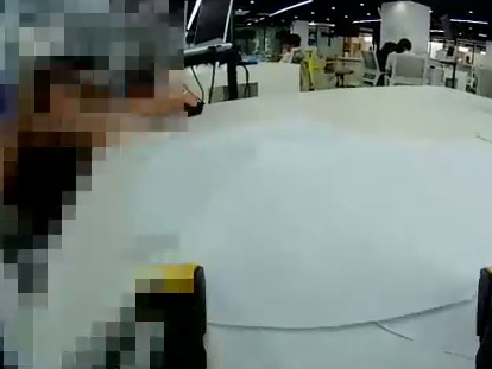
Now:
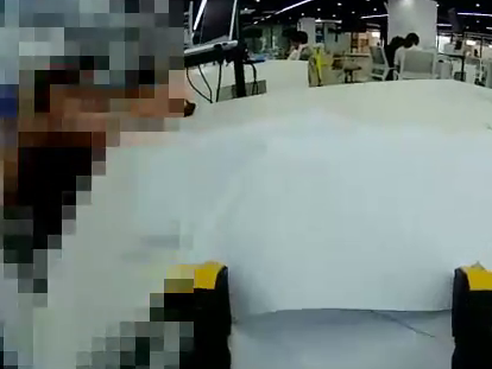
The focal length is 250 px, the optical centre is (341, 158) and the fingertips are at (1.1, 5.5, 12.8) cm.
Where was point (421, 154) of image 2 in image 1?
[408, 163]
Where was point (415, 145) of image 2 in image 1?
[403, 154]
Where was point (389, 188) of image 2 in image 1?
[377, 195]
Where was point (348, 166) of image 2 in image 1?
[339, 173]
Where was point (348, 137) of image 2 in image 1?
[339, 144]
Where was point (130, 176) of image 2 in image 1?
[125, 177]
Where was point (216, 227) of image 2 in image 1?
[207, 229]
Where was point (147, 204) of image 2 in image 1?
[141, 206]
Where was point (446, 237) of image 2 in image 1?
[436, 245]
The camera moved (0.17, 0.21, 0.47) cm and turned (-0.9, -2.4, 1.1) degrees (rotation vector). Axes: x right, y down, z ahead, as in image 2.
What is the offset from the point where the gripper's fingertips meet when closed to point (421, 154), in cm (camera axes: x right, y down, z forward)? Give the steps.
Match in image 1: (408, 163)
Lens distortion: small
Without the rotation = (408, 163) rotated by (0.9, 2.4, -1.1) degrees = (419, 158)
Shift in y = 158 - 154 = 4 px, too small to triangulate
Depth ≈ 25.6 cm
Right of the camera ≈ 8.5 cm
Down from the camera ≈ -0.4 cm
From the fingertips = (right, down, depth) - fingertips = (8.5, -0.4, 25.6) - (1.1, 5.5, 12.8) = (7.4, -5.9, 12.8) cm
Would the fingertips close on that exact spot? no
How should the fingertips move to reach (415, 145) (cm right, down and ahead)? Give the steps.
Match in image 1: (403, 154)
Lens distortion: small
Without the rotation = (403, 154) rotated by (0.9, 2.4, -1.1) degrees = (414, 149)
Shift in y = 149 - 145 = 4 px, too small to triangulate
Depth ≈ 27.9 cm
Right of the camera ≈ 8.5 cm
Down from the camera ≈ -1.5 cm
From the fingertips = (right, down, depth) - fingertips = (8.5, -1.5, 27.9) - (1.1, 5.5, 12.8) = (7.4, -7.0, 15.1) cm
Would the fingertips close on that exact spot? no
